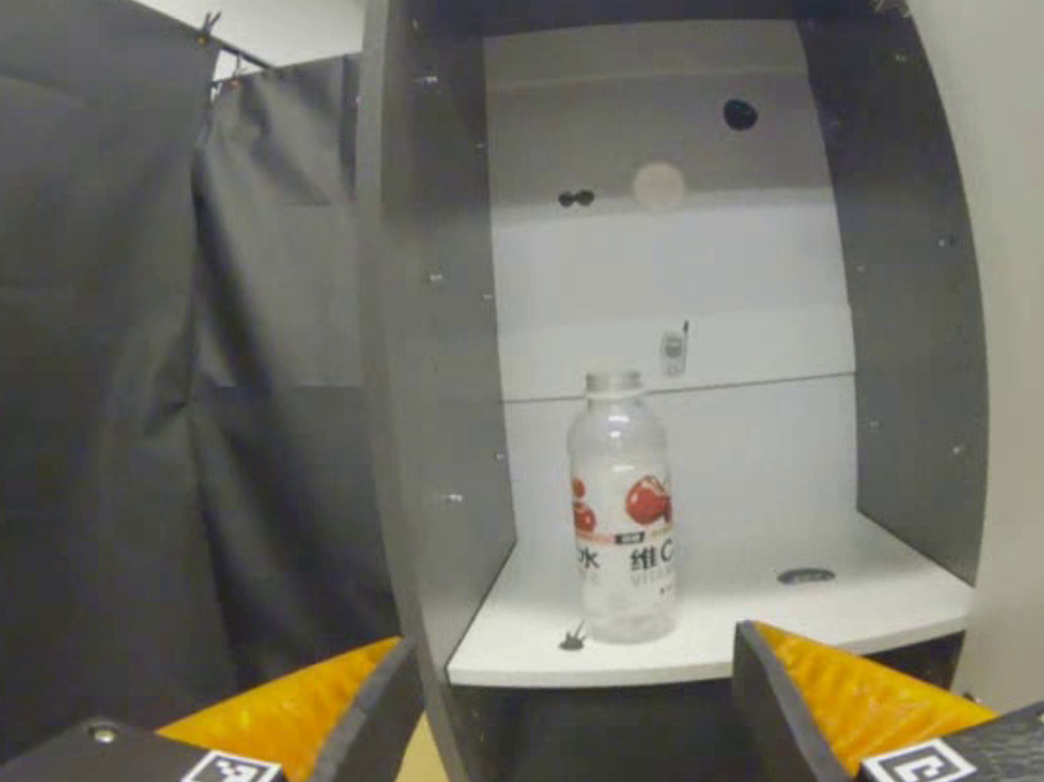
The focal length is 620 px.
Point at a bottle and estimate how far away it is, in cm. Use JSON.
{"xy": [615, 432], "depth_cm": 37.2}
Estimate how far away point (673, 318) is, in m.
0.605
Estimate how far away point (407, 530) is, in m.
0.323
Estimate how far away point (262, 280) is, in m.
1.019
